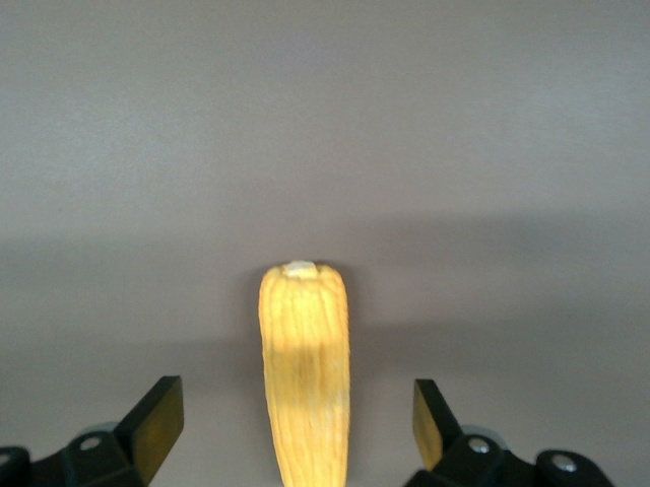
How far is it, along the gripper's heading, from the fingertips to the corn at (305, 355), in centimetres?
5 cm
